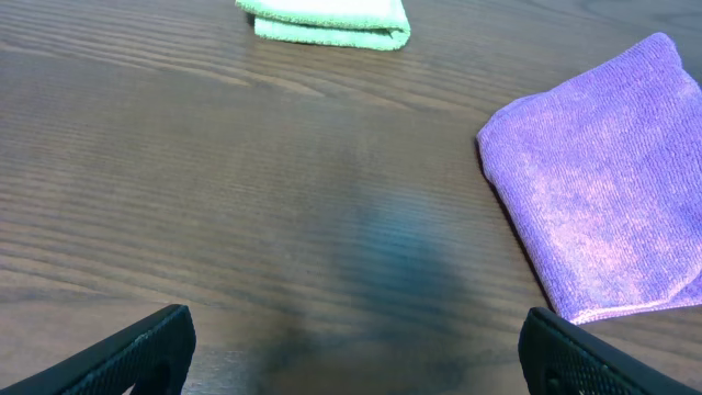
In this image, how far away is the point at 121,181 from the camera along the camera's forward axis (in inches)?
8.94

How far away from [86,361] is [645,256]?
0.271m

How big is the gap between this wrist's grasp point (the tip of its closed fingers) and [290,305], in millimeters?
109

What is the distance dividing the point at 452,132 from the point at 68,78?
0.303 m

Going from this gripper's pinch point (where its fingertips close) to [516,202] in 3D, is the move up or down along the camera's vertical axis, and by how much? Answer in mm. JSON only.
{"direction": "up", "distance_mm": 31}

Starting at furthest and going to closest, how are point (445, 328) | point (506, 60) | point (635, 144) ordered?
point (506, 60) > point (635, 144) > point (445, 328)

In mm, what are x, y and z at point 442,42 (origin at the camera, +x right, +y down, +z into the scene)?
(90, -158, 361)

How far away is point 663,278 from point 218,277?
0.258m

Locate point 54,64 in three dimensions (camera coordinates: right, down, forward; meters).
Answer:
(-0.238, -0.106, 0.280)

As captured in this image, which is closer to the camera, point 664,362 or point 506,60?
point 664,362

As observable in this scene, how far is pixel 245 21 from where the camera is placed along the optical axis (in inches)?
13.43

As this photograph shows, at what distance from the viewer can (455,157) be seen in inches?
10.70

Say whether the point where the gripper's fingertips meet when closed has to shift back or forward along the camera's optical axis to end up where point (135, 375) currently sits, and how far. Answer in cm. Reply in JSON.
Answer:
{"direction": "back", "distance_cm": 2.3}

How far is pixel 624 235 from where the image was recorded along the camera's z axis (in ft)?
0.722

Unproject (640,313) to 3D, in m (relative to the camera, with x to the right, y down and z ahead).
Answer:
(0.175, 0.070, 0.215)

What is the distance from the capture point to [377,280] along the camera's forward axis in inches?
8.23

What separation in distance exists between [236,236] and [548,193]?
0.203 meters

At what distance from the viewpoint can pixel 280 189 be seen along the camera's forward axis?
0.237 metres

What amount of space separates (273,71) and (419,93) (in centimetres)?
12.7

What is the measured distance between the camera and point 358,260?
0.705ft

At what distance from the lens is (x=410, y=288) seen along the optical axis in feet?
0.685

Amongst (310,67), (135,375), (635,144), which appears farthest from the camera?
(310,67)

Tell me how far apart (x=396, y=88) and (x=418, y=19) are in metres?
0.124

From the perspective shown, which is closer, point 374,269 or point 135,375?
point 135,375

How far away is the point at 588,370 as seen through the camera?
0.225 ft

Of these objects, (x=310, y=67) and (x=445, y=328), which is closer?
(x=445, y=328)

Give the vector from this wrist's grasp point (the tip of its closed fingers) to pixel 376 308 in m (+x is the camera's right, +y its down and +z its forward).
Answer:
(0.014, 0.028, 0.104)
